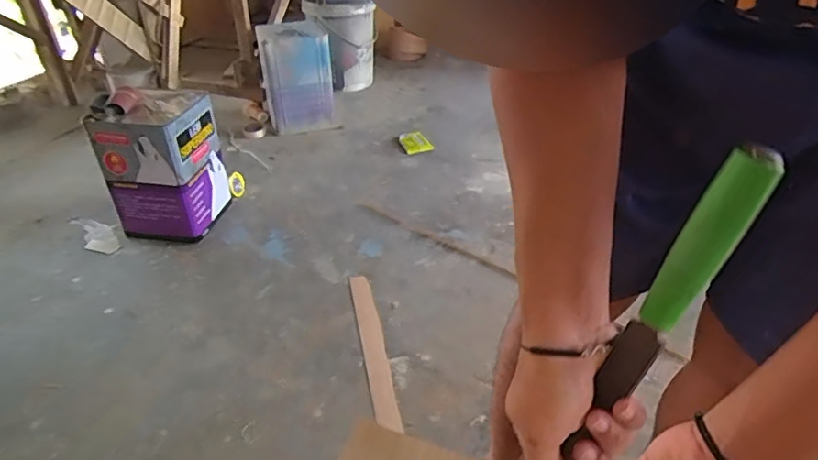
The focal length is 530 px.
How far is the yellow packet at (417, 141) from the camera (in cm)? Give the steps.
Opposite edges: (397, 136), (434, 149)
Real size: about 14.1 cm
Apparent size = sqrt((434 - 397)^2 + (149 - 136)^2) = 39 px
Distance from the camera = focal length * real size / apparent size = 530 * 14.1 / 39 = 191.6 cm
